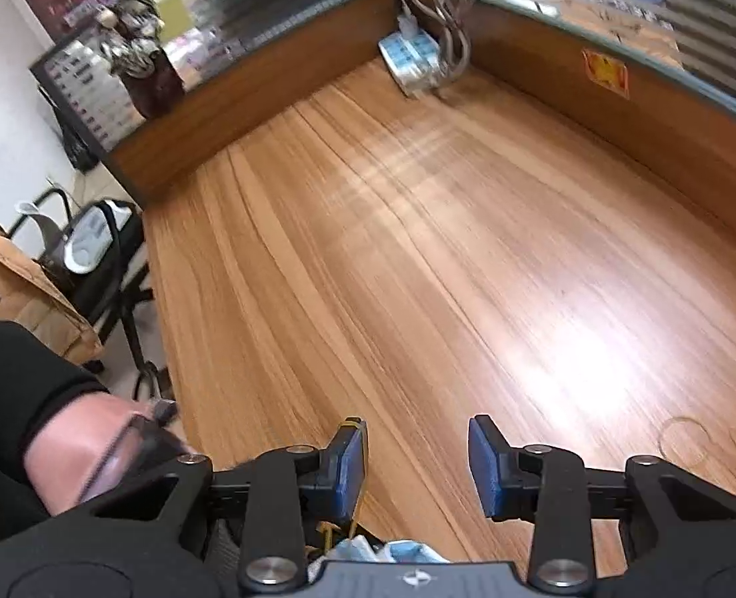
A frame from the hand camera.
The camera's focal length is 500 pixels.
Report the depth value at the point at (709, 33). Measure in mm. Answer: It's 310 mm away.
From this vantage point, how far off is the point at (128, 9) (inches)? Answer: I'd say 22.9 in.
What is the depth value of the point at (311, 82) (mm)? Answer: Approximately 825 mm.
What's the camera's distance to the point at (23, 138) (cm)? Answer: Estimated at 212.8 cm.
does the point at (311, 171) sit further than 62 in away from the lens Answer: Nope.
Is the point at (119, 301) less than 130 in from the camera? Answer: Yep.
